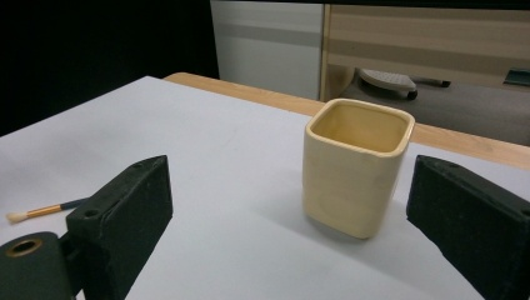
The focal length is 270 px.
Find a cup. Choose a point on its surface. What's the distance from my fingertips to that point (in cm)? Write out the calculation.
Where the fingertips would meet: at (286, 165), depth ~ 11.2 cm
Cup: at (356, 165), depth ~ 21.2 cm
Forward = object depth - fingertip depth = 21.2 - 11.2 = 10.0 cm
Right of the fingertips ~ 6.3 cm
Down from the fingertips ~ 0.6 cm
Total distance = sqrt(forward**2 + right**2 + down**2) = sqrt(10.0**2 + 6.3**2 + 0.6**2) = 11.8 cm
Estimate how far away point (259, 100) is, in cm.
56.6
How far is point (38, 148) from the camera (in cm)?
43.5
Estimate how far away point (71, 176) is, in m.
0.372
